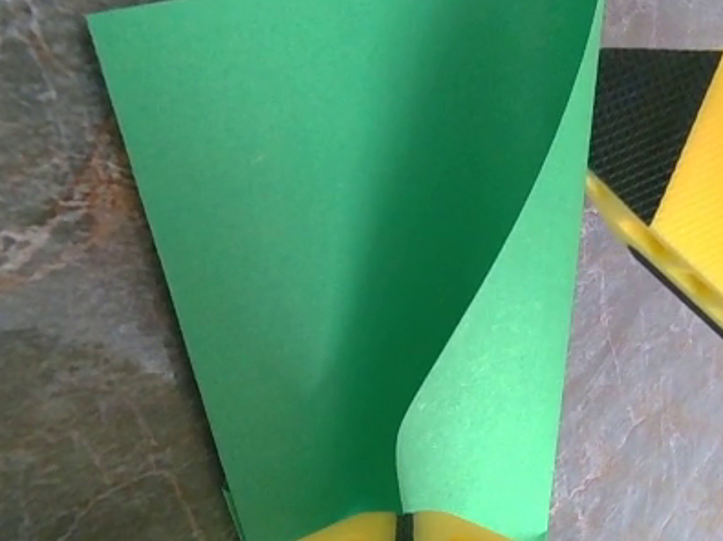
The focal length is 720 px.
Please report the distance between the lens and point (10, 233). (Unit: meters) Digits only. 0.068
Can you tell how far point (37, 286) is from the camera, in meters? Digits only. 0.070
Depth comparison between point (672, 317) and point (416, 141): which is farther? point (672, 317)
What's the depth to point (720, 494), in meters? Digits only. 0.289
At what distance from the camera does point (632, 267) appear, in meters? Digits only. 0.177
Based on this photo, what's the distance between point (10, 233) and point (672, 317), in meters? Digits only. 0.186
